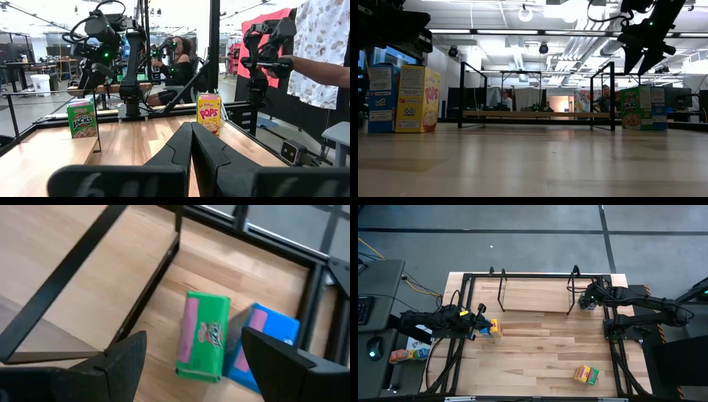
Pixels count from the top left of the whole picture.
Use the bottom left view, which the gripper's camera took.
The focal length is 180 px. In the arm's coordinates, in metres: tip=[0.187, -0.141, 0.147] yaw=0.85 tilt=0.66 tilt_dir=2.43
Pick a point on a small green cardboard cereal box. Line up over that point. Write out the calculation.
Small green cardboard cereal box: pixel (203, 336)
Spot straight below the gripper: (191, 340)
Error right in the picture ≈ 0.009 m
Error up in the picture ≈ 0.003 m
Picture right, in the arm's axes = (cos(yaw), sin(yaw)) = (cos(0.85), sin(0.85)) = (0.660, 0.751)
Picture up, in the arm's axes = (-sin(yaw), cos(yaw)) = (-0.751, 0.660)
Move = error right × picture right + error up × picture up = 0.009 × (0.660, 0.751) + 0.003 × (-0.751, 0.660) = (0.004, 0.009) m
Target = tip + move = (0.187, -0.141) + (0.004, 0.009) = (0.191, -0.132) m
Length of the move = √(0.004² + 0.009²) = 0.010 m
Lined up already (within 0.02 m)? 0.010 < 0.02, so yes
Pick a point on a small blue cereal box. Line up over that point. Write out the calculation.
Small blue cereal box: pixel (278, 326)
Spot straight below the gripper: (191, 340)
Error right in the picture ≈ 0.077 m
Error up in the picture ≈ 0.013 m
Picture right, in the arm's axes = (cos(yaw), sin(yaw)) = (cos(0.85), sin(0.85)) = (0.660, 0.751)
Picture up, in the arm's axes = (-sin(yaw), cos(yaw)) = (-0.751, 0.660)
Move = error right × picture right + error up × picture up = 0.077 × (0.660, 0.751) + 0.013 × (-0.751, 0.660) = (0.041, 0.066) m
Target = tip + move = (0.187, -0.141) + (0.041, 0.066) = (0.228, -0.075) m
Length of the move = √(0.041² + 0.066²) = 0.078 m
Lined up already (within 0.02 m)? 0.078 ≥ 0.02, so no
